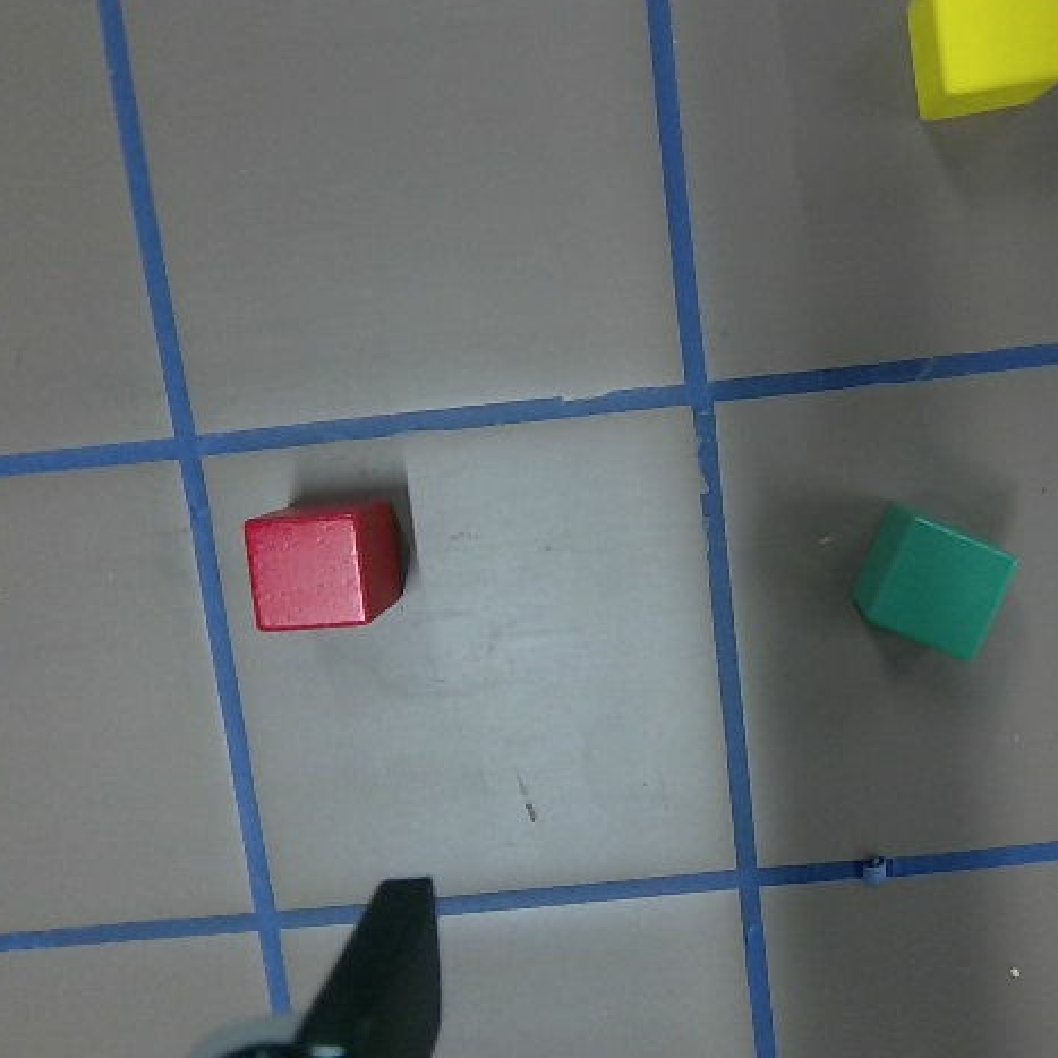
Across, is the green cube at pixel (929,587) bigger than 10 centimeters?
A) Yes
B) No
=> B) No
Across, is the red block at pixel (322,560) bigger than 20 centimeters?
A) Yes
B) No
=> B) No
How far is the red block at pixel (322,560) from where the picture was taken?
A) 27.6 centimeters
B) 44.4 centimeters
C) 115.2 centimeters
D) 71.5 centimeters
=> B) 44.4 centimeters
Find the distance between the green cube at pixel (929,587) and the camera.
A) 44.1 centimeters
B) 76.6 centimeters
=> A) 44.1 centimeters
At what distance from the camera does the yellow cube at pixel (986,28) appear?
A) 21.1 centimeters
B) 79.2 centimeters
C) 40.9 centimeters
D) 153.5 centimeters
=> C) 40.9 centimeters
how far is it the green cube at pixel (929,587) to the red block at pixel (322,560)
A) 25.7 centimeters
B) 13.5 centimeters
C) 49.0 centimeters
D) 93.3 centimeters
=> A) 25.7 centimeters
